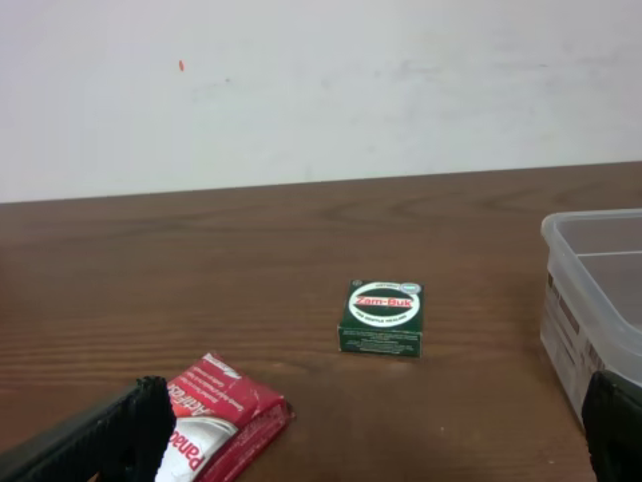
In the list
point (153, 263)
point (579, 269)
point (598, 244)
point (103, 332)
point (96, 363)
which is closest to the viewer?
point (579, 269)

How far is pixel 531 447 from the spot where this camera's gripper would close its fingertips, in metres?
0.21

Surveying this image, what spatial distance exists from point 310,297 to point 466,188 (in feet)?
0.92

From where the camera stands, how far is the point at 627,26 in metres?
0.49

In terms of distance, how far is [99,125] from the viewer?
1.966 feet

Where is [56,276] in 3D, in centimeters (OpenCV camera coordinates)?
(-27.4, 3.7, 48.3)

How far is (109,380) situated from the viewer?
34.3 centimetres

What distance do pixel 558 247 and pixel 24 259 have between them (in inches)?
21.54

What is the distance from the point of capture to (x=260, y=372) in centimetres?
33.0

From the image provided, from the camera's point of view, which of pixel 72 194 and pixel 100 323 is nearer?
pixel 100 323

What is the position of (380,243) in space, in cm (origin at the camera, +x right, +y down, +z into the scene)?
(6.5, 0.2, 46.7)

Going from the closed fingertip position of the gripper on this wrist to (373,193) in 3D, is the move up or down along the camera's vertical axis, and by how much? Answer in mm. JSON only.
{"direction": "up", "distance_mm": 97}

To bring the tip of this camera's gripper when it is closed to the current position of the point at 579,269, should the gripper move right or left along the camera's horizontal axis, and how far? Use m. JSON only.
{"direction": "right", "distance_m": 0.140}

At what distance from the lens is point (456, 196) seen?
54.1 centimetres

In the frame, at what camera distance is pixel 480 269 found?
1.330 ft

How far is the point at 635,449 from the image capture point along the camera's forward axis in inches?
2.81

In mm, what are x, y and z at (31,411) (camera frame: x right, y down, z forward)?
(-203, 121, 328)

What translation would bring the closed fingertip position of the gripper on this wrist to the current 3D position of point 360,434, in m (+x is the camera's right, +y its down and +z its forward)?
(0.016, 0.089, 0.178)

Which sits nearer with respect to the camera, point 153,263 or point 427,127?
point 153,263

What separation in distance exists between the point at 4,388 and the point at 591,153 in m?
0.70

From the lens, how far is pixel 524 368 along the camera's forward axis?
29.8 centimetres

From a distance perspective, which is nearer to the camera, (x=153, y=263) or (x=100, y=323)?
(x=100, y=323)

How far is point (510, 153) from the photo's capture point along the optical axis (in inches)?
22.90

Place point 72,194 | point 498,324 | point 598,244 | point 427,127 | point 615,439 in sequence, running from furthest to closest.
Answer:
point 72,194, point 427,127, point 498,324, point 598,244, point 615,439

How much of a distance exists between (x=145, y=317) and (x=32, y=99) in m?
0.37

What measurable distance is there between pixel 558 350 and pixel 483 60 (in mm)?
396

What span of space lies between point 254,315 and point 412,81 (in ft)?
1.16
